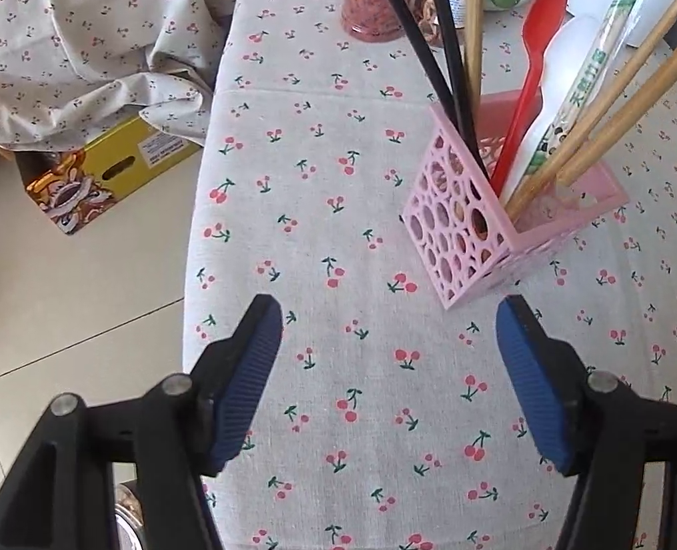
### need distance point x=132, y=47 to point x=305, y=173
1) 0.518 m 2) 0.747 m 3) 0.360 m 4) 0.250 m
3)

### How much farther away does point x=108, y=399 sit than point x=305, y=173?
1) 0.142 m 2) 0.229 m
2)

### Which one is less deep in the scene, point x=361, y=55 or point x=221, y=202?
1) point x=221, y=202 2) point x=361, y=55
1)

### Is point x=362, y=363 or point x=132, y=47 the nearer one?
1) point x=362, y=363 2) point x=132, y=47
1)

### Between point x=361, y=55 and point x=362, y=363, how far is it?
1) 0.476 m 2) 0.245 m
2)

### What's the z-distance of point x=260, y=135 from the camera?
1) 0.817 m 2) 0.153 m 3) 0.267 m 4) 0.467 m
3)

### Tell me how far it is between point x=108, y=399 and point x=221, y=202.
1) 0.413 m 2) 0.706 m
1)

